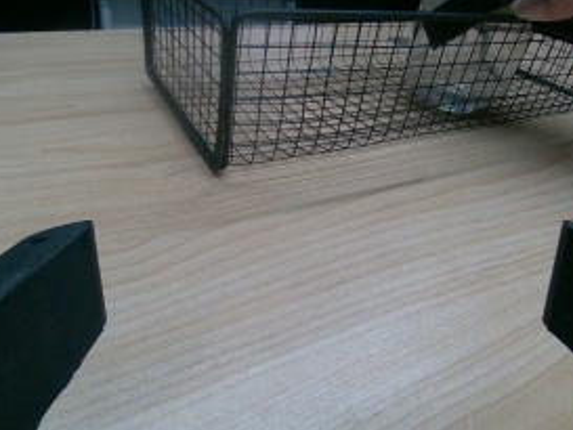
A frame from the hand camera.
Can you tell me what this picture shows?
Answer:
A black wire mesh basket with a clear object in it sits on a light wood-grain table, with a bit of a hand at the top right and two dark gripper fingers at the sides.
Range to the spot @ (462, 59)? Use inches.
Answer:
approximately 12.8 inches
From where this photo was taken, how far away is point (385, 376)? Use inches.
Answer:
approximately 6.0 inches
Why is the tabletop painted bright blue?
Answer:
The tabletop isn't blue; it has a light, pale wood-grain surface.
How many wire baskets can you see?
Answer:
There is one wire basket.
